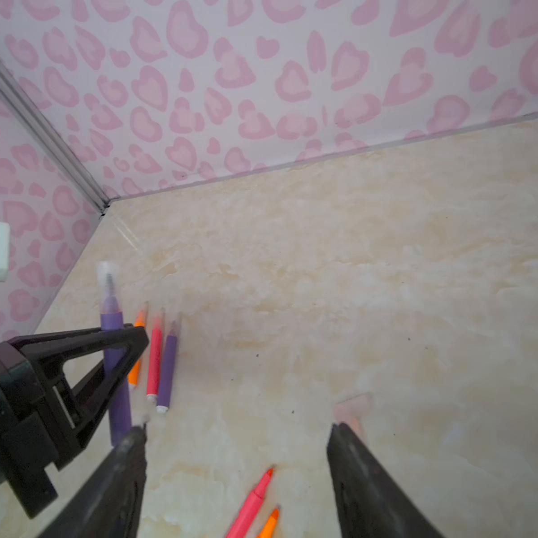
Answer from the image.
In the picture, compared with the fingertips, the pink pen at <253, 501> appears lower.
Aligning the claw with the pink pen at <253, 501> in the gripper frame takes 0.8 inches right and 8.8 inches down.
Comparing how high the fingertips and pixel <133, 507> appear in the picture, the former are higher.
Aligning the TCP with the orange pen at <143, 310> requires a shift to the left.
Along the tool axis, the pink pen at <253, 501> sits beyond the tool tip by 4.0 inches.
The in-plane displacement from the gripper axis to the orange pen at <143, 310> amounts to 5.8 inches left and 7.6 inches down.
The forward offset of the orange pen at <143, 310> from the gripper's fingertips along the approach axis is 14.1 inches.
